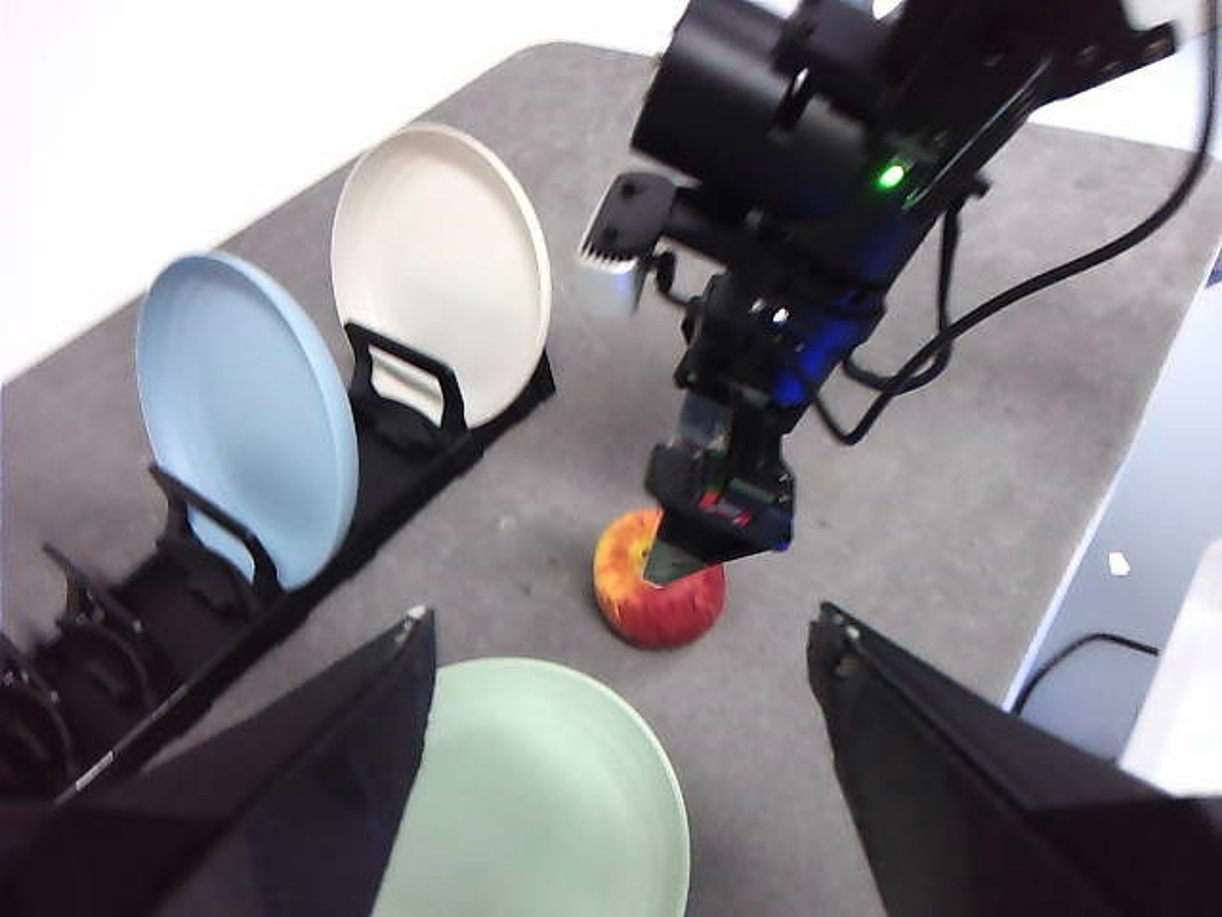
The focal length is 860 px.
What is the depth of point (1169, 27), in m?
0.234
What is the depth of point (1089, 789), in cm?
8.0
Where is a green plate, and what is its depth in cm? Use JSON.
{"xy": [545, 807], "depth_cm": 42.3}
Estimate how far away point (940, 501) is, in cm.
52.4
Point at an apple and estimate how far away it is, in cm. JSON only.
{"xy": [652, 616], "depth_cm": 43.8}
